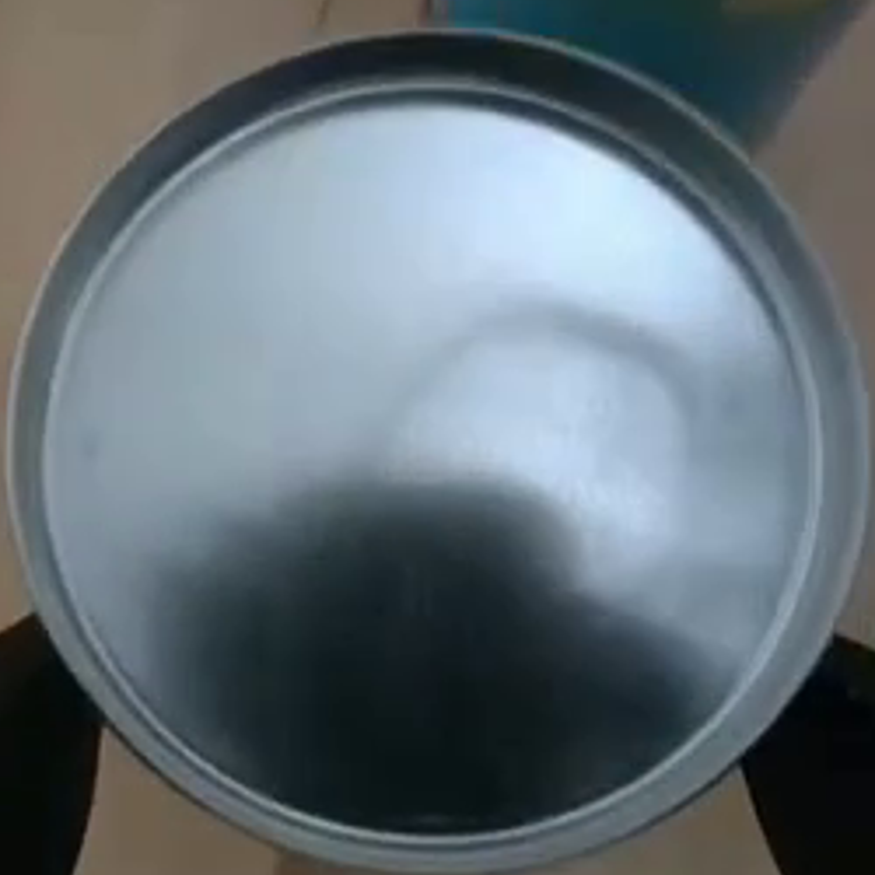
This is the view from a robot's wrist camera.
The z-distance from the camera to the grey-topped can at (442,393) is 0.090 meters.
